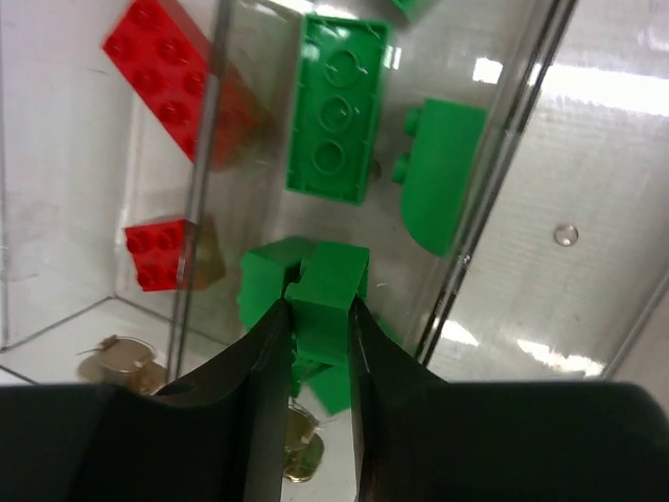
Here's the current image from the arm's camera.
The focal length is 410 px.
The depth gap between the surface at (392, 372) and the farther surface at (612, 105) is 60 mm.
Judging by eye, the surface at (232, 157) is 180 mm from the camera.
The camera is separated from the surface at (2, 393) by 34 mm.
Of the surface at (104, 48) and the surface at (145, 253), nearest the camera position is the surface at (104, 48).
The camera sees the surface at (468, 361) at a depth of 184 mm.
